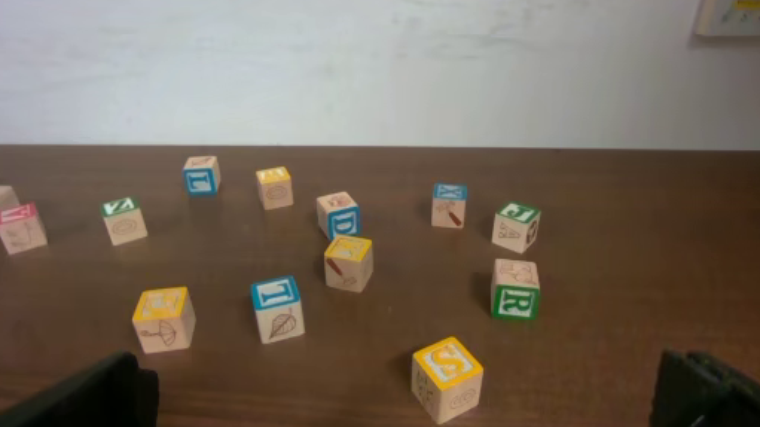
Width of the W-sided cube seen at (275, 298) please. [meters] Just the number. Answer: 0.028
Confirm or deny: the green R-sided cube seen at (513, 296) is wider than 0.013 m. Answer: Yep
The W-sided cube seen at (275, 298): how long in meters? Just the number. Answer: 0.041
